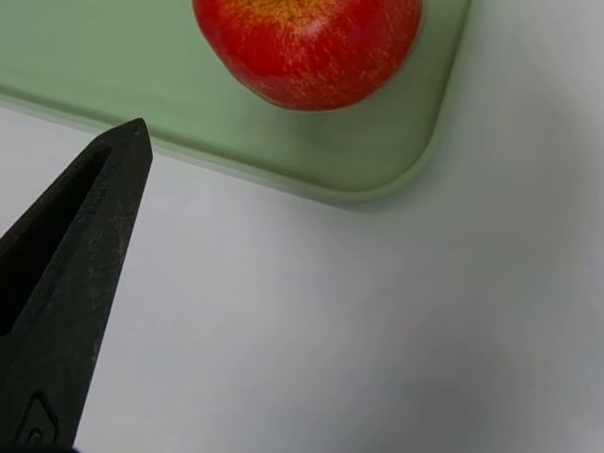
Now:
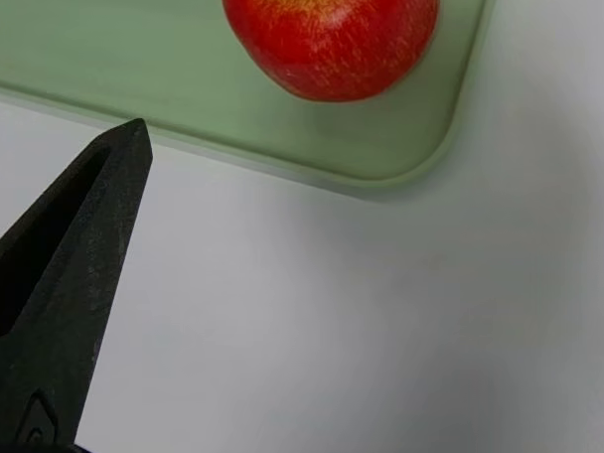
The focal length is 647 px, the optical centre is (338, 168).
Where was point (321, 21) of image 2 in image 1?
[296, 33]
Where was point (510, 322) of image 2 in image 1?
[491, 338]
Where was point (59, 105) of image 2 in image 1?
[28, 104]
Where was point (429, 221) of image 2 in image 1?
[410, 233]
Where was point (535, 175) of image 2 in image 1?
[519, 187]
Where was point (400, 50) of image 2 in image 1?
[381, 60]
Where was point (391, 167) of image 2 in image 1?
[372, 176]
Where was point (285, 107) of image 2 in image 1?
[262, 111]
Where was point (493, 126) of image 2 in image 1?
[476, 136]
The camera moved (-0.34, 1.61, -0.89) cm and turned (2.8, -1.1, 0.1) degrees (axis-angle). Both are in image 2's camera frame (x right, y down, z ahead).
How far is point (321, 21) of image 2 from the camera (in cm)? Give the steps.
Match in image 1: (296, 33)
Lens distortion: small
Without the rotation = (296, 33) rotated by (-2.8, 1.1, -0.1) degrees = (309, 66)
Parallax in y = 66 - 21 = 45 px
Pixels from centre = 66 - 168 = -102 px
Depth = (focal length * move down - pixels from centre * move ahead) / parallax = (647 * 1.61 - (-102) * (-0.89)) / 45 = (1041.67 - 90.78) / 45 = 950.89 / 45 = 21.1 cm
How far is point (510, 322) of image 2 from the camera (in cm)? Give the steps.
Match in image 1: (491, 338)
Lens distortion: small
Without the rotation = (491, 338) rotated by (-2.8, 1.1, -0.1) degrees = (507, 373)
Parallax in y = 373 - 322 = 51 px
Pixels from centre = 373 - 168 = 205 px
Depth = (focal length * move down - pixels from centre * move ahead) / parallax = (647 * 1.61 - 205 * (-0.89)) / 51 = (1041.67 - (-182.45)) / 51 = 1224.12 / 51 = 24.0 cm
